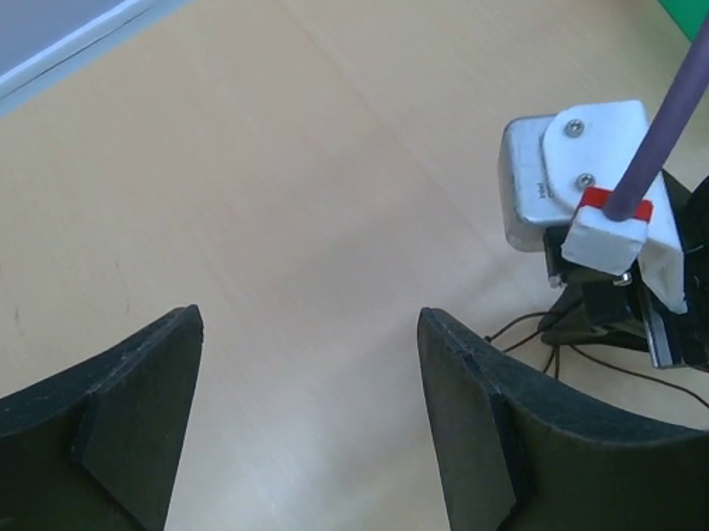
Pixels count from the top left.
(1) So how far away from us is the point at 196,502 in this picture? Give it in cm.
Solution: 32.1 cm
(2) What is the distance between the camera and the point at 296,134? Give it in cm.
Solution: 38.8 cm
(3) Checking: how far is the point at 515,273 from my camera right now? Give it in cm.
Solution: 34.9 cm
